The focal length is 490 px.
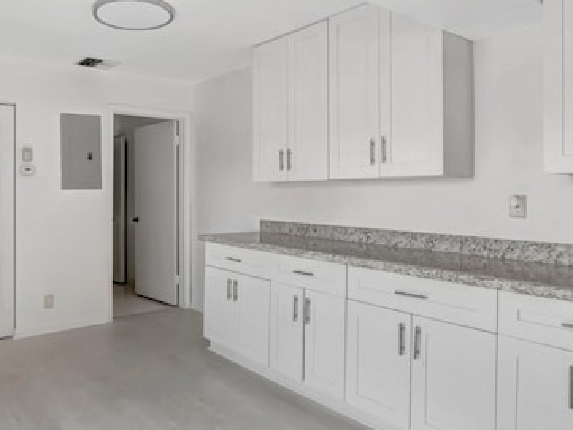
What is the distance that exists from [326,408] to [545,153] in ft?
5.78

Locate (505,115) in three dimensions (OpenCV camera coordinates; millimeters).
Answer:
(1127, -534, 2782)

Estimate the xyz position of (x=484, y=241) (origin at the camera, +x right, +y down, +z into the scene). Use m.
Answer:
(1.05, 0.14, 2.87)

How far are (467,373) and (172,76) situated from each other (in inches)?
145

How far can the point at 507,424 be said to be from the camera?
7.07ft

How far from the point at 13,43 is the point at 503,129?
3.39 meters

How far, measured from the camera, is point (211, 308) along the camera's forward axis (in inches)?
146

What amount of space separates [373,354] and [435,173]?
1.01 meters

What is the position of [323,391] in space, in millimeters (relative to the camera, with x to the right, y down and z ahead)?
(189, 1009, 2918)

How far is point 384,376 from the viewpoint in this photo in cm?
258

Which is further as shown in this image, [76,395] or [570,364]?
[76,395]

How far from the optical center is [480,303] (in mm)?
2226

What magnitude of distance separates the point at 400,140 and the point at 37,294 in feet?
10.6

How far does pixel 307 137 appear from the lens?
11.3 feet

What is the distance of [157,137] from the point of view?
517 cm

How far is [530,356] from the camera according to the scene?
6.83 feet

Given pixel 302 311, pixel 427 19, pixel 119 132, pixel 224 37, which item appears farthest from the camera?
pixel 119 132

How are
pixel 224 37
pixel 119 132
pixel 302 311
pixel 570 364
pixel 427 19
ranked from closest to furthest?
1. pixel 570 364
2. pixel 427 19
3. pixel 302 311
4. pixel 224 37
5. pixel 119 132

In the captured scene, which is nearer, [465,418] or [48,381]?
[465,418]

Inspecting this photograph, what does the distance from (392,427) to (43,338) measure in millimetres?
2877

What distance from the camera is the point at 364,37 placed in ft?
9.93

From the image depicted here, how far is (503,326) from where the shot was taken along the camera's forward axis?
216cm

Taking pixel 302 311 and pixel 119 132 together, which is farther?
pixel 119 132
